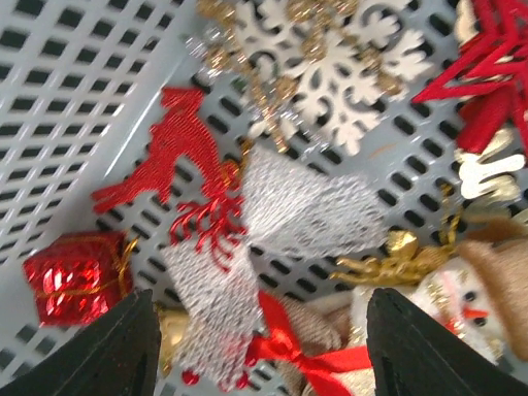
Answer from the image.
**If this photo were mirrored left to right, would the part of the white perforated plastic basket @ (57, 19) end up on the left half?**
no

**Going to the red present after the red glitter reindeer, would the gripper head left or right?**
left

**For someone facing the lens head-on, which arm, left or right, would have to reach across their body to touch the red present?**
left

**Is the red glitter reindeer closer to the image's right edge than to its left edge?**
no

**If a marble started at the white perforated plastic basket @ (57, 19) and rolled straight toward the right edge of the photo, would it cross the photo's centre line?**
yes

